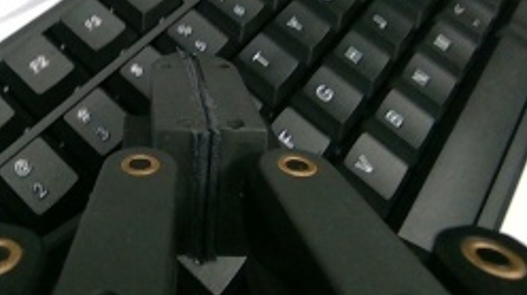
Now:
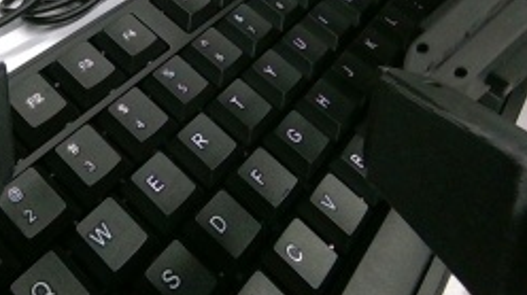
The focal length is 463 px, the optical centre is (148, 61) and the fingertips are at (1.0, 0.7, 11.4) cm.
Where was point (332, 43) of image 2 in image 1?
out of view
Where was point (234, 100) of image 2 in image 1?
[258, 57]
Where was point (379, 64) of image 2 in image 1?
[414, 14]
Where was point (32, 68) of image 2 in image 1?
[35, 30]
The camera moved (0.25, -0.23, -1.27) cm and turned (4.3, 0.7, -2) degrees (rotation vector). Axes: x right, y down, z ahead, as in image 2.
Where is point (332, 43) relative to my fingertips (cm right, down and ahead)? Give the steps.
Match in image 1: out of view, so can't triangulate
Depth ≈ 16.8 cm
Right of the camera = (x − centre x) × depth / focal length = (332 − 148) × 16.8 / 463 = 6.7 cm
Down from the camera = (y − centre y) × depth / focal length = (43 − 61) × 16.8 / 463 = -0.7 cm
Offset = (right, down, depth) − fingertips = (6.7, -0.7, 16.8) − (1.0, 0.7, 11.4) = (5.7, -1.4, 5.4) cm
Would the fingertips close on that exact spot? no
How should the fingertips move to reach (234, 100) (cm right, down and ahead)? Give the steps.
Match in image 1: (258, 57)
Lens distortion: small
Corrected for the turn = (258, 57) rotated by (-4.3, -0.7, 2) degrees = (252, 95)
Disparity in x = 252 − 234 = 18 px
Pixels from centre = 252 − 148 = 104 px
Depth = (focal length × move right − pixels from centre × move ahead) / disparity = (463 × 0.25 − 104 × (-1.27)) / 18 = (115.75 − (-132.08)) / 18 = 247.83 / 18 = 13.8 cm
Right of the camera = (x − centre x) × depth / focal length = (234 − 148) × 13.8 / 463 = 2.6 cm
Down from the camera = (y − centre y) × depth / focal length = (100 − 61) × 13.8 / 463 = 1.2 cm
Offset = (right, down, depth) − fingertips = (2.6, 1.2, 13.8) − (1.0, 0.7, 11.4) = (1.6, 0.5, 2.4) cm
Would the fingertips close on that exact spot? no
